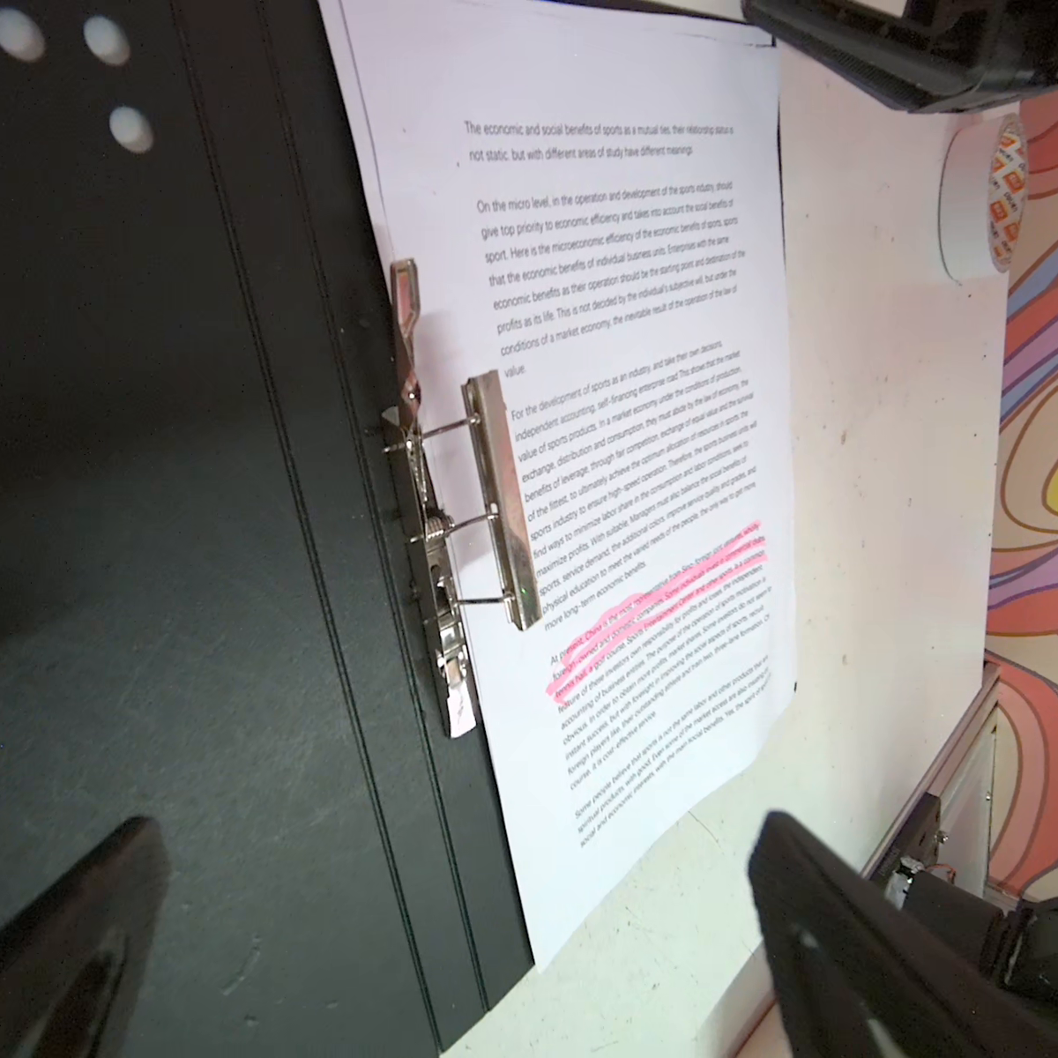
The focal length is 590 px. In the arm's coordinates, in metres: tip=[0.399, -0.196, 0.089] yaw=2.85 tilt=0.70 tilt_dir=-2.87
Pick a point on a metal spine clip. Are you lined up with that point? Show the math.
Metal spine clip: at (428, 523)
Going straight down, the gripper lands at: (275, 702)
Gap right in the picture ≈ 0.045 m
Gap up in the picture ≈ 0.042 m
Picture right, in the arm's axes = (cos(yaw), sin(yaw)) = (cos(2.85), sin(2.85)) = (-0.958, 0.287)
Picture up, in the arm's axes = (-sin(yaw), cos(yaw)) = (-0.287, -0.958)
Move = gap right × picture right + gap up × picture up = 0.045 × (-0.958, 0.287) + 0.042 × (-0.287, -0.958) = (-0.055, -0.027) m
New position = tip + move = (0.399, -0.196) + (-0.055, -0.027) = (0.344, -0.223) m
Length of the move = √((-0.055)² + (-0.027)²) = 0.061 m
Lined up (within 0.02 m)? 0.061 ≥ 0.02, so no
